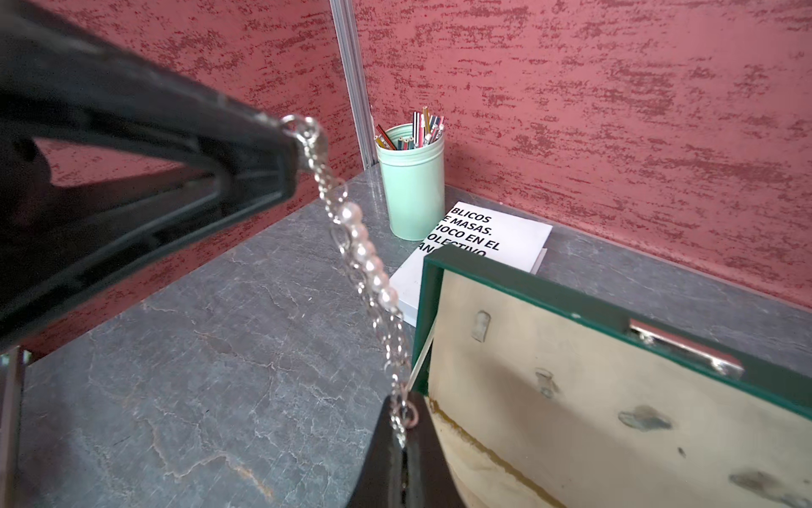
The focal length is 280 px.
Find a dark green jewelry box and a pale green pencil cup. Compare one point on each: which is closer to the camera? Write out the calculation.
Dark green jewelry box: at (590, 406), depth ≈ 15.0 cm
Pale green pencil cup: at (412, 170), depth ≈ 42.2 cm
Comparison: 15.0 < 42.2
Closer: dark green jewelry box
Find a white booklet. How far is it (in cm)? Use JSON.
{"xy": [503, 237], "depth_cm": 41.6}
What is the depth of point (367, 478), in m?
0.063
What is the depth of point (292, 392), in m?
0.335
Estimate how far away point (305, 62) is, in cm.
59.5
